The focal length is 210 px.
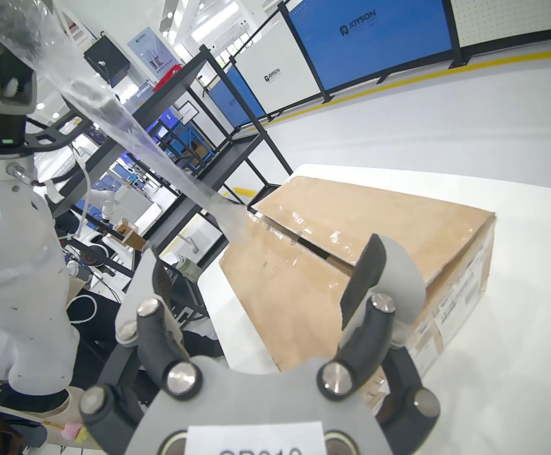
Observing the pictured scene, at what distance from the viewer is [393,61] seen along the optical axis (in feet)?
5.739

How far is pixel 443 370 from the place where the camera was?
0.247m

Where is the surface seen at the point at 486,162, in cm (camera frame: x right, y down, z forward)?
(103.8, -31.8, 89.8)

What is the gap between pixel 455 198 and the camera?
0.362 metres

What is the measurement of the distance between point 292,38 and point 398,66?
3.939 ft

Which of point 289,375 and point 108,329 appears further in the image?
point 108,329

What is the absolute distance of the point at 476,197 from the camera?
339 mm

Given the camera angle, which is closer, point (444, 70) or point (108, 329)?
point (108, 329)

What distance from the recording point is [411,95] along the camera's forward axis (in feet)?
5.047

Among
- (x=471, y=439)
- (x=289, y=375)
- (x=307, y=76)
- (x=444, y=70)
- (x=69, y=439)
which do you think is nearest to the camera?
(x=289, y=375)

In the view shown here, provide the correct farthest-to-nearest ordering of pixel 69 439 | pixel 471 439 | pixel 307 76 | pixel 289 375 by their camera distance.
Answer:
1. pixel 307 76
2. pixel 69 439
3. pixel 471 439
4. pixel 289 375

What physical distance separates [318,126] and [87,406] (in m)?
2.454

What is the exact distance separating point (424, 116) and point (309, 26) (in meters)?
1.577

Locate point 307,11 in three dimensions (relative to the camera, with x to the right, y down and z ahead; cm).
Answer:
(39.7, -213.5, 187.4)

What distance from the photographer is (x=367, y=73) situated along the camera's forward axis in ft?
6.425

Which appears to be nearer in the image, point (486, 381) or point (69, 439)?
point (486, 381)

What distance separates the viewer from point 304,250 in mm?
282

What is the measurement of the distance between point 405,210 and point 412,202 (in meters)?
0.013

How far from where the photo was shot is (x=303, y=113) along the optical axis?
2.678m

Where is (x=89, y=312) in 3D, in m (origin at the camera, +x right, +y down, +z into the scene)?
(-0.568, 0.266, 0.653)

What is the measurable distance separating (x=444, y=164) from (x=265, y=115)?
2.999 metres

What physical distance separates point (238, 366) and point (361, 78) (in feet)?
8.679

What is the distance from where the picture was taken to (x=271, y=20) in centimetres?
237.1
